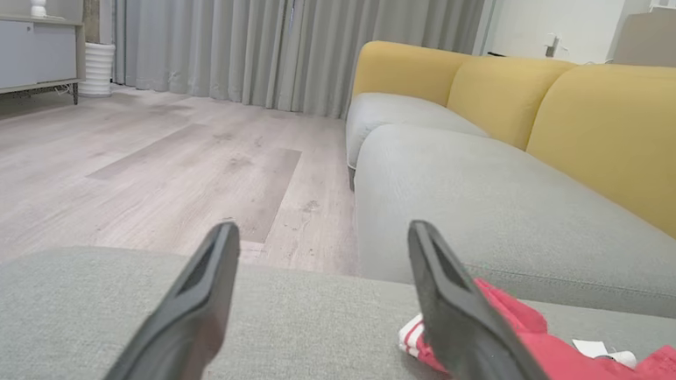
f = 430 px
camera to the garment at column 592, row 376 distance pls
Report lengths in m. 0.24 meters.
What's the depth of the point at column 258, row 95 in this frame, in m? 3.64 meters.
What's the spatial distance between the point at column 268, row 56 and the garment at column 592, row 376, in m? 3.60 meters.
